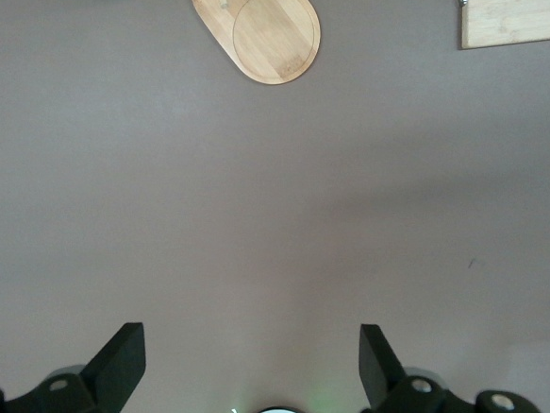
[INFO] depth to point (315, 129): 579 millimeters
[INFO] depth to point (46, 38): 547 millimeters
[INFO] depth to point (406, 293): 647 millimeters
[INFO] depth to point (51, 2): 536 millimeters
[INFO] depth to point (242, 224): 617 millimeters
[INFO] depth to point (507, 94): 566 millimeters
